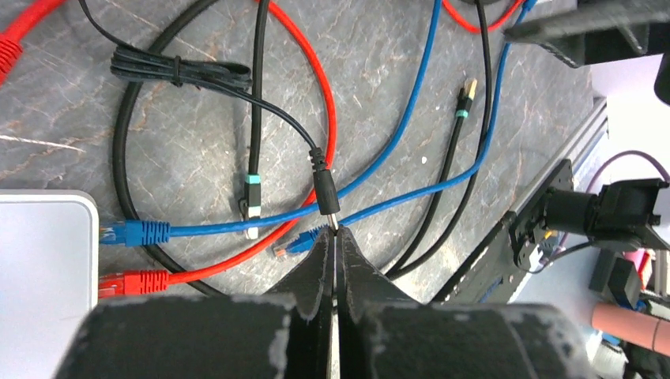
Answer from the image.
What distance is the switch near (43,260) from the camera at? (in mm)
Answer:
153 mm from the camera.
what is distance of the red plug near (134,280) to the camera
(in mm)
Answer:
Estimated at 182 mm.
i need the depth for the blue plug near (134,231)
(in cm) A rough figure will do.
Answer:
Around 18 cm.
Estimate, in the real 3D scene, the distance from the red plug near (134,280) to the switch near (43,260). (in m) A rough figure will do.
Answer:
Straight line: 0.04 m.
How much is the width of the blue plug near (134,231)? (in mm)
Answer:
roughly 14 mm
